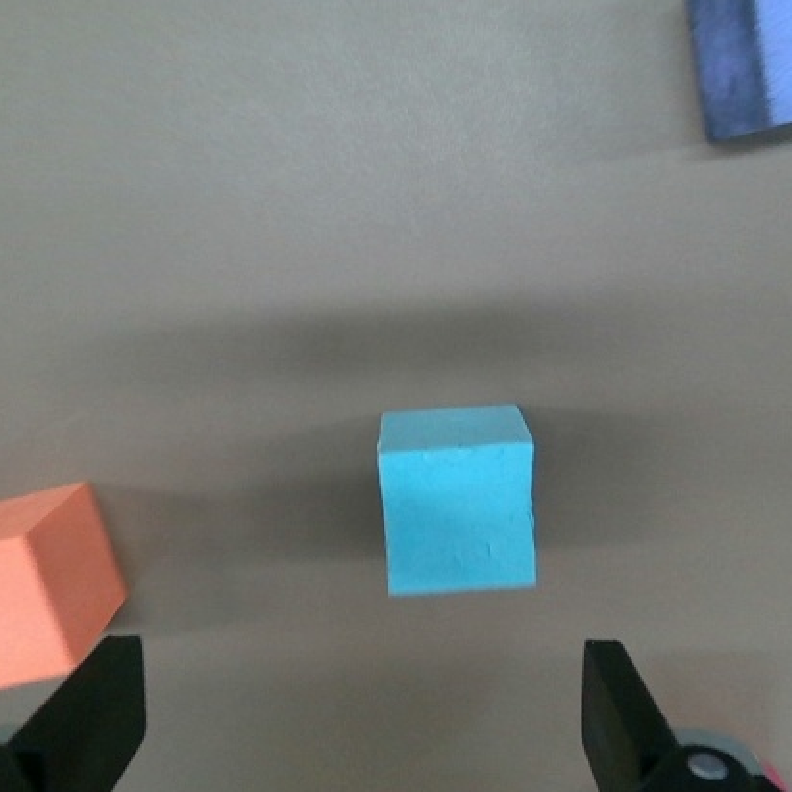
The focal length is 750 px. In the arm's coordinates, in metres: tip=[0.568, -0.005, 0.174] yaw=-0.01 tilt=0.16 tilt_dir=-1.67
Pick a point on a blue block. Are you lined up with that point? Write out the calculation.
Blue block: pixel (452, 464)
Where the gripper would land: (390, 459)
Offset right in the picture: about 0.023 m
Offset up in the picture: about -0.002 m
Picture right, in the arm's axes = (cos(yaw), sin(yaw)) = (cos(-0.01), sin(-0.01)) = (1.000, -0.010)
Picture up, in the arm's axes = (-sin(yaw), cos(yaw)) = (0.010, 1.000)
Move = offset right * picture right + offset up * picture up = 0.023 * (1.000, -0.010) + (-0.002) * (0.010, 1.000) = (0.023, -0.002) m
Target = tip + move = (0.568, -0.005) + (0.023, -0.002) = (0.591, -0.007) m
Length of the move = sqrt(0.023^2 + (-0.002)^2) = 0.023 m
Lined up (within 0.02 m)? 0.023 >= 0.02, so no
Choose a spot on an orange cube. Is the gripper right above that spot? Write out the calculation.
Orange cube: pixel (8, 593)
Where the gripper would land: (390, 459)
Offset right in the picture: about -0.153 m
Offset up in the picture: about -0.053 m
Picture right, in the arm's axes = (cos(yaw), sin(yaw)) = (cos(-0.01), sin(-0.01)) = (1.000, -0.010)
Picture up, in the arm's axes = (-sin(yaw), cos(yaw)) = (0.010, 1.000)
Move = offset right * picture right + offset up * picture up = -0.153 * (1.000, -0.010) + (-0.053) * (0.010, 1.000) = (-0.154, -0.051) m
Target = tip + move = (0.568, -0.005) + (-0.154, -0.051) = (0.414, -0.056) m
Length of the move = sqrt((-0.154)^2 + (-0.051)^2) = 0.162 m
Lined up (within 0.02 m)? 0.162 >= 0.02, so no
